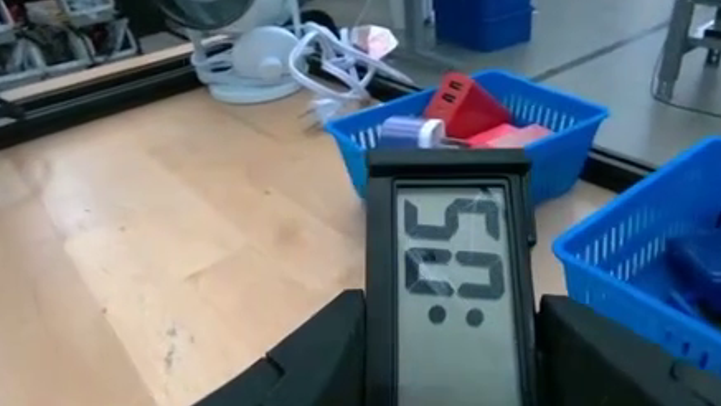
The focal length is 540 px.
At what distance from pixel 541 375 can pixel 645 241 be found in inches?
8.33

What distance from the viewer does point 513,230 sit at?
0.363 ft

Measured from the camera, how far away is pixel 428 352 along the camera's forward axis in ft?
0.33

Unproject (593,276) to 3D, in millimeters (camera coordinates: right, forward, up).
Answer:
(93, 206, -29)

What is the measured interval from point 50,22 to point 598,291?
2149 millimetres

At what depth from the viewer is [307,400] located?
0.206 feet

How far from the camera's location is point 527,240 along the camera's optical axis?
0.11 meters

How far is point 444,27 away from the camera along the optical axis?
329.2 cm

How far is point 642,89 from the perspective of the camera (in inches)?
99.74

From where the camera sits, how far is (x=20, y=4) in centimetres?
185.1

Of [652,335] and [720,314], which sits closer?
[652,335]

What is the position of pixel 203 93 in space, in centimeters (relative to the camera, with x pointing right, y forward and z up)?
(-17.0, 60.1, 12.0)

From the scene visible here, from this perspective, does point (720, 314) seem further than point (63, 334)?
No

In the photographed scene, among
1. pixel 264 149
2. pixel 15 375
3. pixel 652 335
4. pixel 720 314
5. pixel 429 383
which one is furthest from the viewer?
pixel 264 149

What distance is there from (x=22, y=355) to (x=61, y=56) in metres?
1.97

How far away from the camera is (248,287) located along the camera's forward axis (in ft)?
1.03

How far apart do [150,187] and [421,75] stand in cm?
263.7
